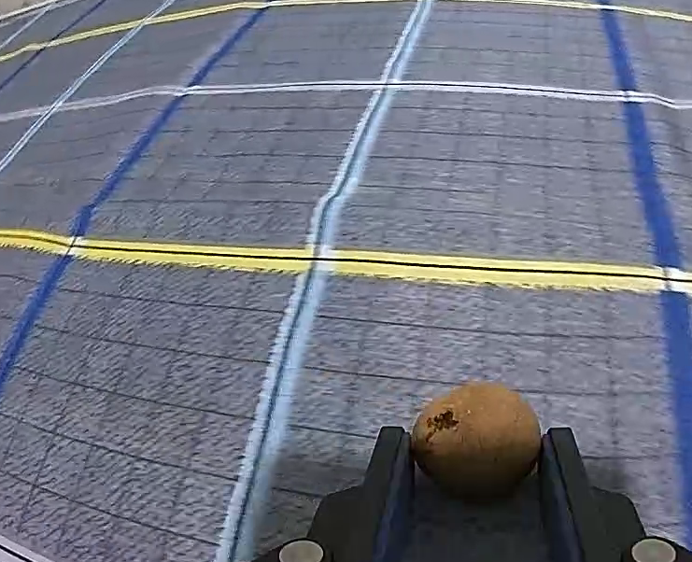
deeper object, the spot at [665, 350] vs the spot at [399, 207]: the spot at [399, 207]
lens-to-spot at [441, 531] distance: 4.5 inches
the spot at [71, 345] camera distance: 6.8 inches
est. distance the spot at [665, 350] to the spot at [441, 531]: 3.0 inches
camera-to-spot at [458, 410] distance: 4.3 inches
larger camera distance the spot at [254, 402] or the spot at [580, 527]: the spot at [254, 402]
